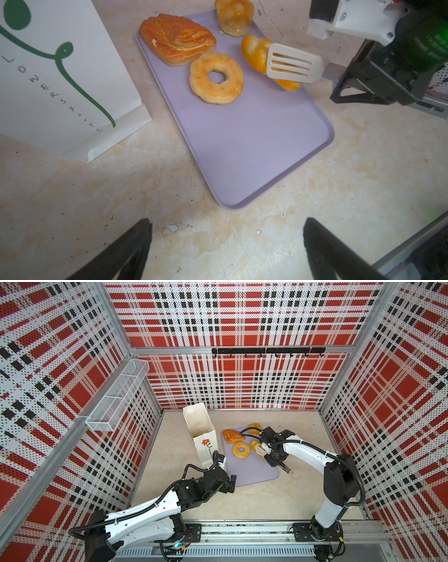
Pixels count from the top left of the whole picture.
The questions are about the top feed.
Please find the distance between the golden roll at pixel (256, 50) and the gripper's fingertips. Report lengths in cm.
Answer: 26.8
